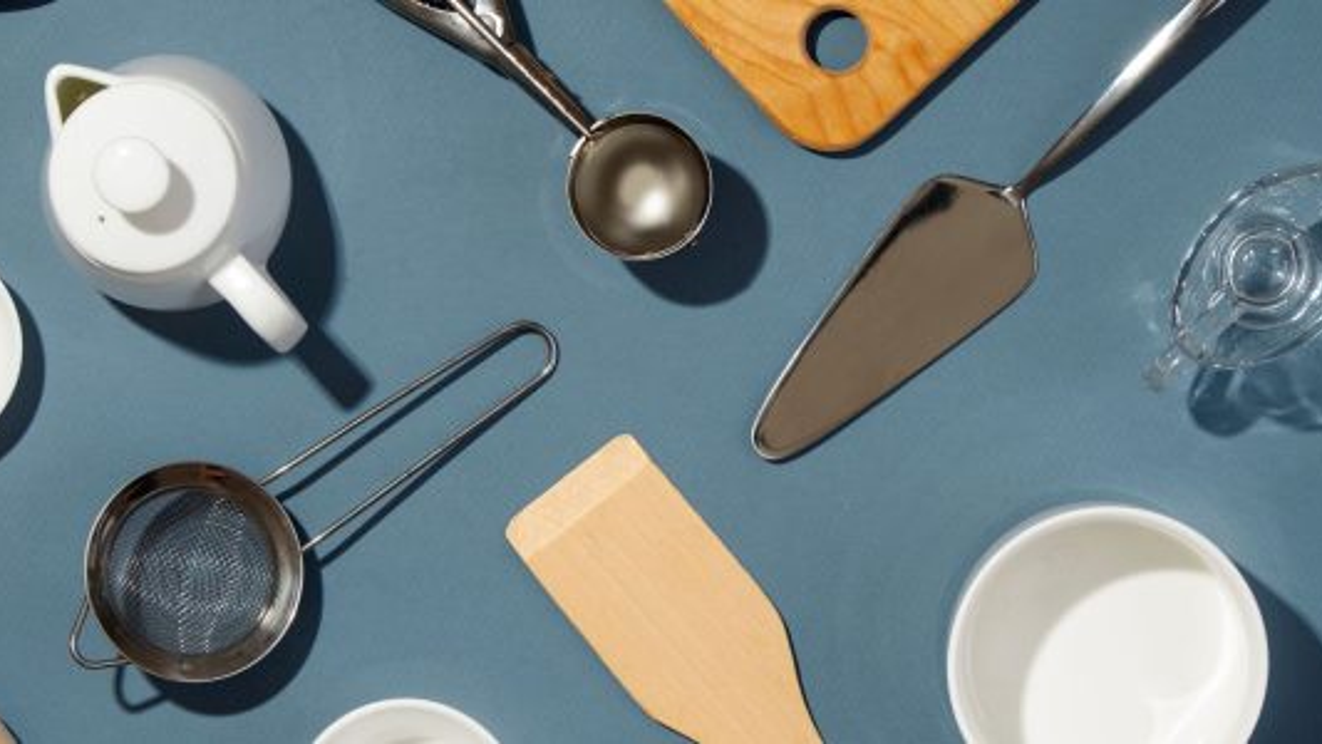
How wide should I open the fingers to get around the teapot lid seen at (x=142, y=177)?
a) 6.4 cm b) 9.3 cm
a) 6.4 cm
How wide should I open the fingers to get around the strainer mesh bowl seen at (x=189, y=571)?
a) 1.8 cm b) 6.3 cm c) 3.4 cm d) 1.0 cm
b) 6.3 cm
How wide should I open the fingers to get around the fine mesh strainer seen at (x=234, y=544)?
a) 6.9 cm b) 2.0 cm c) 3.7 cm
a) 6.9 cm
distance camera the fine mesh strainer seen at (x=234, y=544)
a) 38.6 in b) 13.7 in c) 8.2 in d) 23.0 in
a) 38.6 in
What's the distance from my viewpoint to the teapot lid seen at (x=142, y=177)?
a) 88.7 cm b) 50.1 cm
a) 88.7 cm
